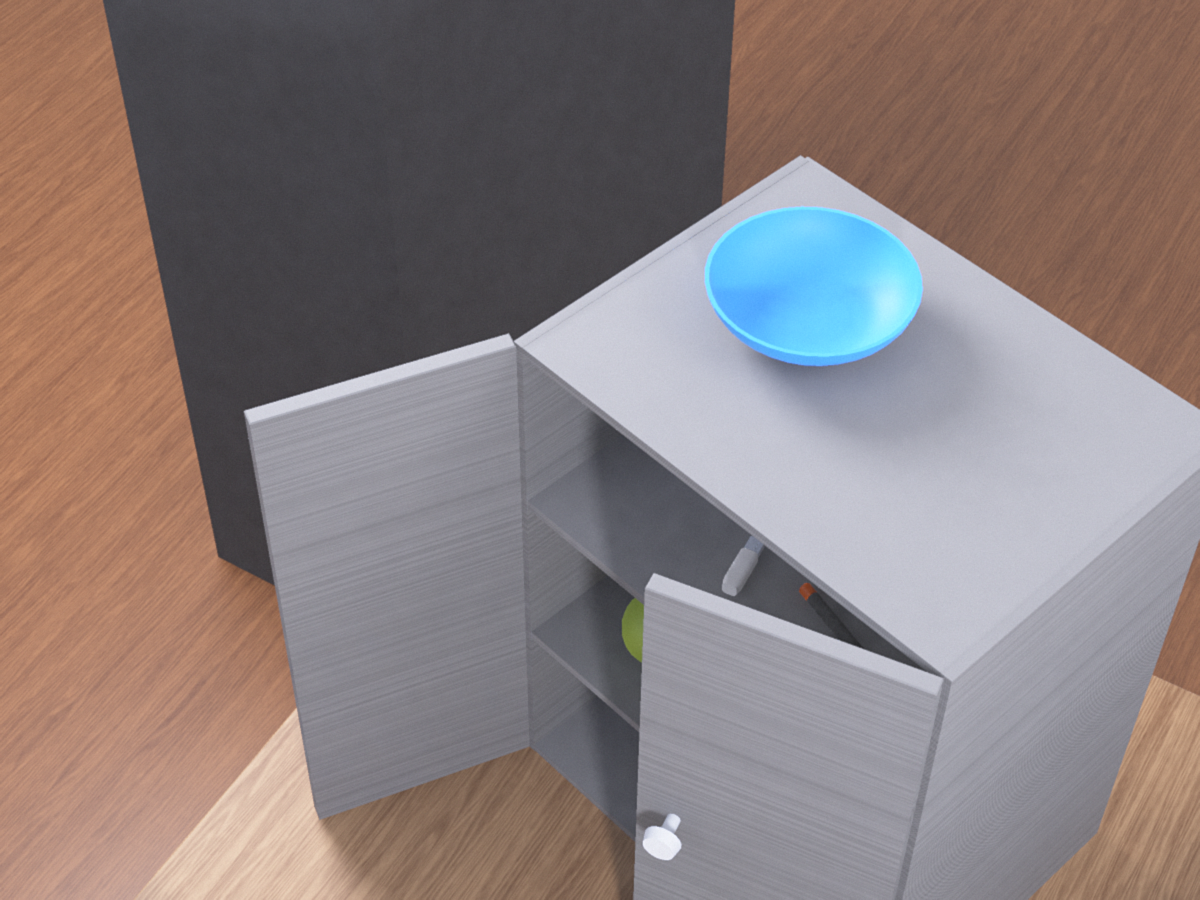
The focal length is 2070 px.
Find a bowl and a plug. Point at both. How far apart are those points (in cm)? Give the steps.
Bowl: pixel (813, 285), depth ≈ 148.1 cm
Plug: pixel (742, 567), depth ≈ 150.5 cm
Difference across the image ≈ 20.9 cm
Depth difference = 150.5 - 148.1 = 2.4 cm
Straight-line distance = √(difference across the image² + depth difference²) = √(20.9² + 2.4²) = 21.0 cm
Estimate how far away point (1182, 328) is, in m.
3.400
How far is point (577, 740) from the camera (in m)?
1.812
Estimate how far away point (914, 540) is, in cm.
132.9
